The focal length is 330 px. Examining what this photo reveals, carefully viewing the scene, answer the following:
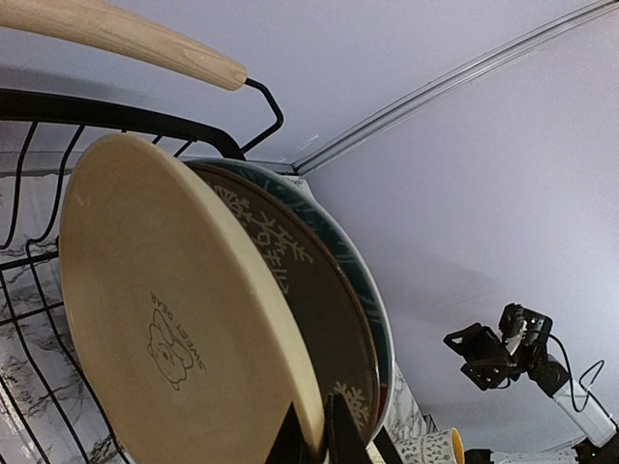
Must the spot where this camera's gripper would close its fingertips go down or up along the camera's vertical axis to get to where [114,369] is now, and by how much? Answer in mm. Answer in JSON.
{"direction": "down", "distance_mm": 29}

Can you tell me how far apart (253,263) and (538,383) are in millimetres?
640

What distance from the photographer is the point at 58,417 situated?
156 mm

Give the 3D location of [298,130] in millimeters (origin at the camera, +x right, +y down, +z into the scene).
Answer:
(-30, -191, 558)

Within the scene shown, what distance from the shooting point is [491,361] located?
17.26 inches

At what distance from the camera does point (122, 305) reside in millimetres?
155

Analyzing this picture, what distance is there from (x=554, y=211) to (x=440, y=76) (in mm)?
384

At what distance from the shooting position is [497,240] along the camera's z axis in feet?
2.104

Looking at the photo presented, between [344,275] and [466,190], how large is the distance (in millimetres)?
624

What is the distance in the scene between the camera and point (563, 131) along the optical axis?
54.6cm

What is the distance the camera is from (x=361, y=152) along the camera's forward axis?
72.6cm

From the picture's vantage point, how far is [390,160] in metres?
0.705

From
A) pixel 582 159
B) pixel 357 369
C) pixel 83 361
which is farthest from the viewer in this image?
pixel 582 159

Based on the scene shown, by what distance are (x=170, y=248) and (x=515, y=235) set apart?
70.6 cm

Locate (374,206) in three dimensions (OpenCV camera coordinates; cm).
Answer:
(13.5, -7.4, 73.4)

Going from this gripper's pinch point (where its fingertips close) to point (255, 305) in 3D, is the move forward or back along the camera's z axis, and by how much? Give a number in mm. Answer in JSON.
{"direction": "back", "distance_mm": 23}

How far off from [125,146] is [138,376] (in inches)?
5.27

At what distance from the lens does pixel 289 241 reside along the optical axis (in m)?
0.130

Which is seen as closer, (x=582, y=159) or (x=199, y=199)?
(x=199, y=199)

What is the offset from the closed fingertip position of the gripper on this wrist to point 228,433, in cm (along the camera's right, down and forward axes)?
(-4.1, 3.6, 3.5)

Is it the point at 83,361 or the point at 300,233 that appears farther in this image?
the point at 83,361

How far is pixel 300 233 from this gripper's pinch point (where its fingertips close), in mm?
67

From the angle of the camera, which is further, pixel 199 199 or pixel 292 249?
pixel 292 249

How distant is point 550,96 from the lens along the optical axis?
54.3cm

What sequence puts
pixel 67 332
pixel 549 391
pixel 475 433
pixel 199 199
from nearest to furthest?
pixel 199 199, pixel 67 332, pixel 549 391, pixel 475 433

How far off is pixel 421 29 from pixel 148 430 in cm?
53.2

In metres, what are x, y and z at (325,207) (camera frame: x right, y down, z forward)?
(0.024, -0.075, 0.776)
